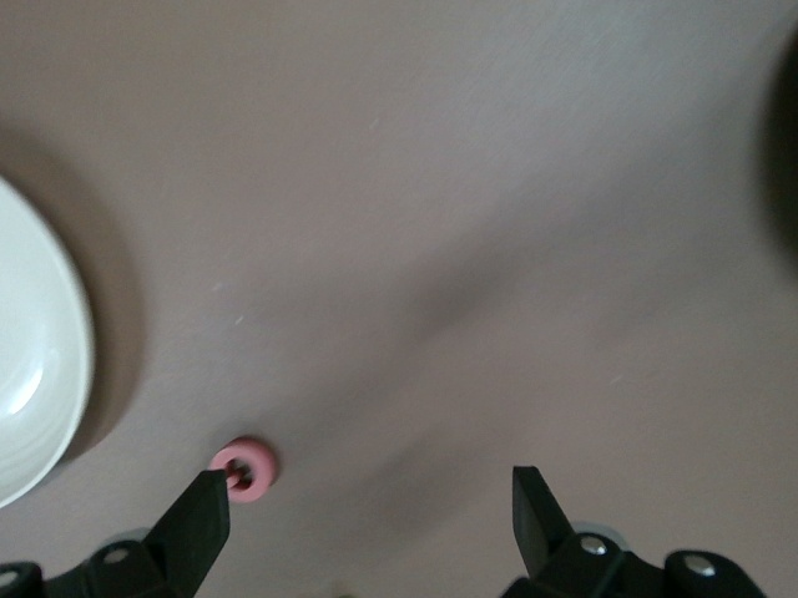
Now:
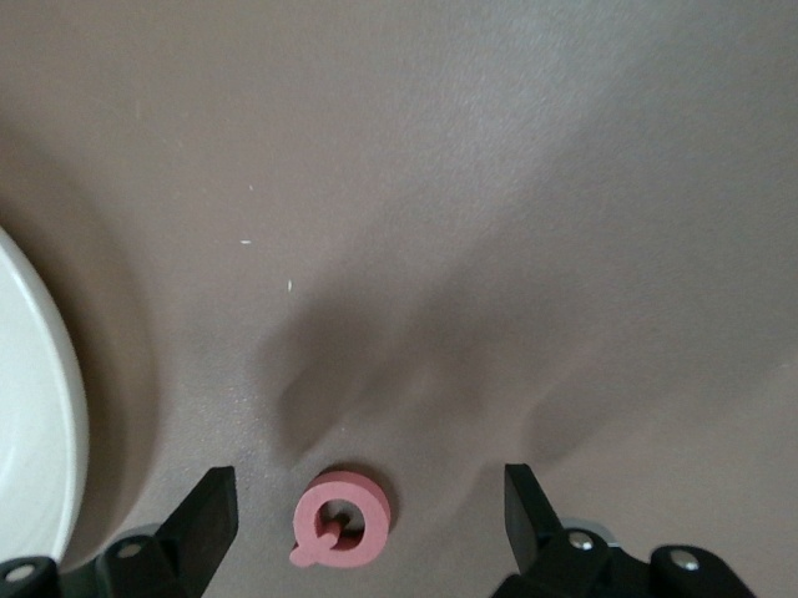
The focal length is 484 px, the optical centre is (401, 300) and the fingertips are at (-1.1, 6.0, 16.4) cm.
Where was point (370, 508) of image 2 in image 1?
[261, 467]
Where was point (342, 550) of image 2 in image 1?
[238, 489]
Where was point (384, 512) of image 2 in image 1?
[270, 471]
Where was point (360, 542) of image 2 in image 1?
[251, 486]
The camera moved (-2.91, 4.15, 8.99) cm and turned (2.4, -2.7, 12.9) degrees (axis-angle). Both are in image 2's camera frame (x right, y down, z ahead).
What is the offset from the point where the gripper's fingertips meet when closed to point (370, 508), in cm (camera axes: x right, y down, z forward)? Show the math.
Same point in image 1: (261, 467)
Lens distortion: small
Without the rotation = (261, 467) rotated by (-2.4, 2.7, -12.9) degrees = (326, 513)
Disparity in x = 326 - 370 = -44 px
Pixels from centre = 326 - 401 = -75 px
Depth = (focal length × move right - pixels from centre × move ahead) / disparity = (484 × (-2.91) - (-75) × 8.99) / (-44) = (-1408.44 - (-674.25)) / (-44) = -734.19 / (-44) = 16.7 cm
Right of the camera = (x - centre x) × depth / focal length = (370 - 401) × 16.7 / 484 = -1.1 cm
Down from the camera = (y - centre y) × depth / focal length = (508 - 300) × 16.7 / 484 = 7.2 cm
From the fingertips = (right, down, depth) - fingertips = (-1.1, 7.2, 16.7) - (-1.1, 6.0, 16.4) = (0.0, 1.2, 0.3) cm
Between the fingers? maybe
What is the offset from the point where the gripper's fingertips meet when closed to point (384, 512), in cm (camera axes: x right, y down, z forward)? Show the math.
Same point in image 1: (270, 471)
Lens distortion: small
Without the rotation = (270, 471) rotated by (-2.4, 2.7, -12.9) degrees = (336, 515)
Disparity in x = 336 - 384 = -48 px
Pixels from centre = 336 - 401 = -65 px
Depth = (focal length × move right - pixels from centre × move ahead) / disparity = (484 × (-2.91) - (-65) × 8.99) / (-48) = (-1408.44 - (-584.35)) / (-48) = -824.09 / (-48) = 17.2 cm
Right of the camera = (x - centre x) × depth / focal length = (384 - 401) × 17.2 / 484 = -0.6 cm
Down from the camera = (y - centre y) × depth / focal length = (512 - 300) × 17.2 / 484 = 7.5 cm
From the fingertips = (right, down, depth) - fingertips = (-0.6, 7.5, 17.2) - (-1.1, 6.0, 16.4) = (0.5, 1.5, 0.8) cm
Between the fingers? maybe
